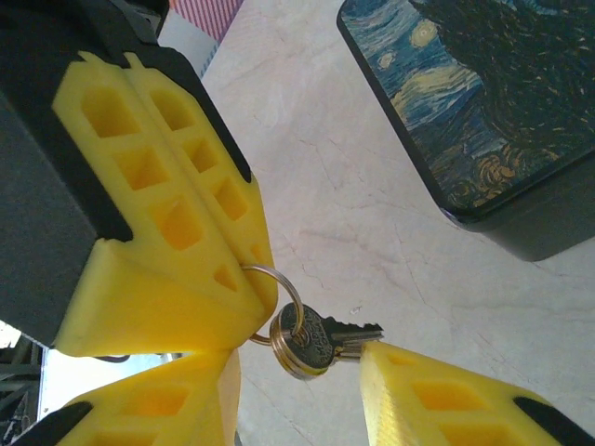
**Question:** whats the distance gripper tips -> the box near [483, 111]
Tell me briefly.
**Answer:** approx 12.0 centimetres

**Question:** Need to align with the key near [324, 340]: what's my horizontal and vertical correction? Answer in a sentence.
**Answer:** Go 0.6 centimetres to the right and 0.8 centimetres up.

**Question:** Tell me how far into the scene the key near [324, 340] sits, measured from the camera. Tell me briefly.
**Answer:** Somewhere near 8.9 centimetres.

